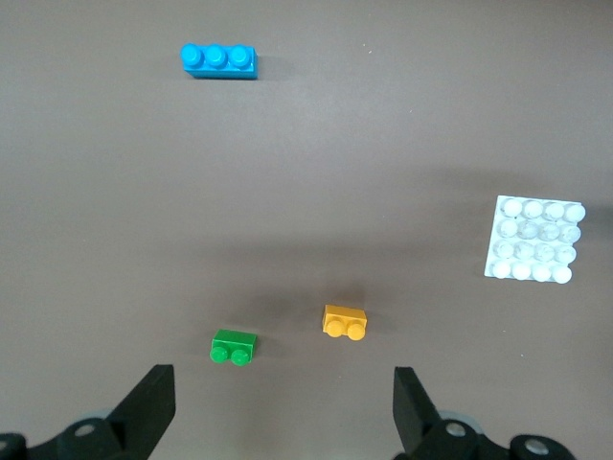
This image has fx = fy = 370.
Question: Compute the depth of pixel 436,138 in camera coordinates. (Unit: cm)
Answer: roughly 54 cm

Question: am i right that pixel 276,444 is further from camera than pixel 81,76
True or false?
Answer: true

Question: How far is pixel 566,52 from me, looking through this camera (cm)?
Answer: roughly 52 cm

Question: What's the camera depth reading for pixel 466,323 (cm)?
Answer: roughly 60 cm

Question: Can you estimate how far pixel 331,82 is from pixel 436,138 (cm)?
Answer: roughly 17 cm

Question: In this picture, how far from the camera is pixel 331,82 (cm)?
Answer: roughly 53 cm

